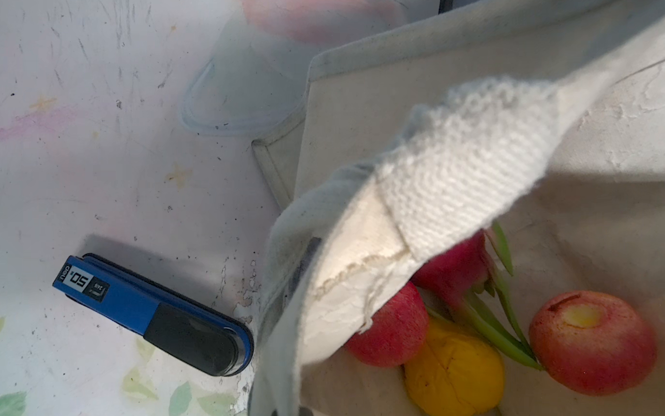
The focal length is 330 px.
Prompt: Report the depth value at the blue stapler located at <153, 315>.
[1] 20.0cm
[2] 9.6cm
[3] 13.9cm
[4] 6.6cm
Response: 1

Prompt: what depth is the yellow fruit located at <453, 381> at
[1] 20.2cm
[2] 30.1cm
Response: 1

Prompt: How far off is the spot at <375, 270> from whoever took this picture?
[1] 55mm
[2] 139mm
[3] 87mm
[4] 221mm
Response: 3

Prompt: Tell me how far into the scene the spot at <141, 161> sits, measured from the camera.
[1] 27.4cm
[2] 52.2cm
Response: 1

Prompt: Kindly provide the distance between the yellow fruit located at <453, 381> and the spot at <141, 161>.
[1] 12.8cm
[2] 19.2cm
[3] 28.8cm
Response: 3

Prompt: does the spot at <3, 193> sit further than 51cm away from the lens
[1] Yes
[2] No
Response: 2

